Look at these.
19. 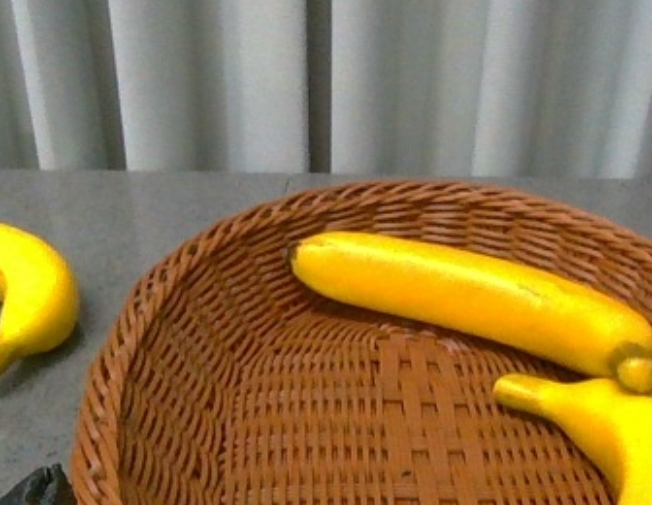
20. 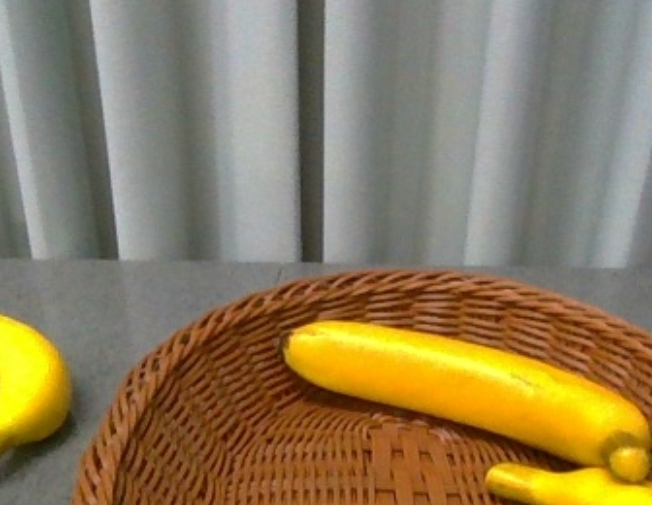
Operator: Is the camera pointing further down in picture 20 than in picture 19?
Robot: no
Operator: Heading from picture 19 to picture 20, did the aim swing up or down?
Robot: up
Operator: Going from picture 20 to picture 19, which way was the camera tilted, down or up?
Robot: down
